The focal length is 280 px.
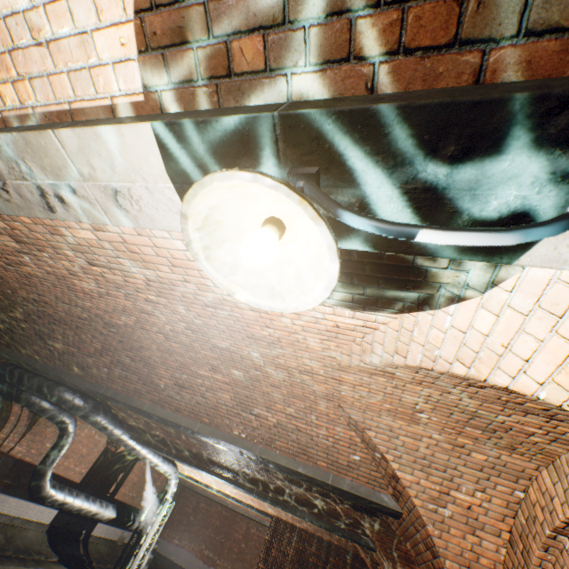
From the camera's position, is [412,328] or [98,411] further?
[98,411]

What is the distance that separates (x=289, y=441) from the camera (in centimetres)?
446

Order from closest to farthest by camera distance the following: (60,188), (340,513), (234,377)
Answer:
1. (60,188)
2. (234,377)
3. (340,513)

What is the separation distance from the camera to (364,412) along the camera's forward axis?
333cm

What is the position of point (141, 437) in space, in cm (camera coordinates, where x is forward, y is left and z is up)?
(1030, 517, -555)

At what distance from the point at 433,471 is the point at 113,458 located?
1687 centimetres

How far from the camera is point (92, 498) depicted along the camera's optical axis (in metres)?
11.6

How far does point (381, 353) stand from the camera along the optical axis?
2.29 meters

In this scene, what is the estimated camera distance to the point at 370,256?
1497 millimetres

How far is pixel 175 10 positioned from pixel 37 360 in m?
8.77

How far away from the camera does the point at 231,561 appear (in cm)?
1859

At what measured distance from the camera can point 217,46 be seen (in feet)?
3.61

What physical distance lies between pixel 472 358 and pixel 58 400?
1103cm

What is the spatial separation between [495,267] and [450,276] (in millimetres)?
212

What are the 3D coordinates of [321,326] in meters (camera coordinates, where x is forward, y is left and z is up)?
(2.41, -0.31, -0.36)

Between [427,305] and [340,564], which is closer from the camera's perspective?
[427,305]

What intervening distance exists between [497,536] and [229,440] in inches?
150

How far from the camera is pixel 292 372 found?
3.36 meters

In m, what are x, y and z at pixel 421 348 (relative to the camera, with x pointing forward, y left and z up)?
(1.92, -0.93, -0.43)

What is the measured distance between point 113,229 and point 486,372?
265cm

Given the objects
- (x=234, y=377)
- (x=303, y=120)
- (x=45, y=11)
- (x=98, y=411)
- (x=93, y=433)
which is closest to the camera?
(x=303, y=120)

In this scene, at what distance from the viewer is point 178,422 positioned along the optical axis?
17.7 feet

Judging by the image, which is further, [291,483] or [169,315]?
[291,483]
